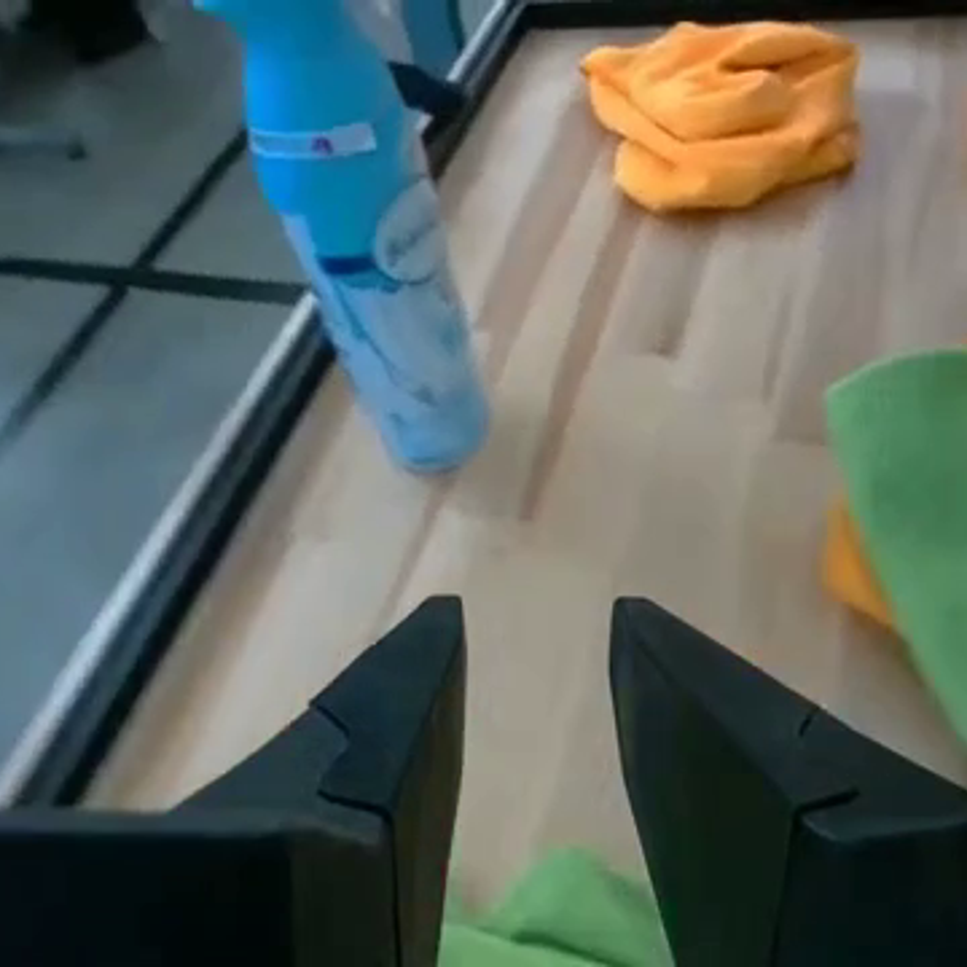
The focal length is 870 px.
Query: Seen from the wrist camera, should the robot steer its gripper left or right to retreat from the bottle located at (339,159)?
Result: right
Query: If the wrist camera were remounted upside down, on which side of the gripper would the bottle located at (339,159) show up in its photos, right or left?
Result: right
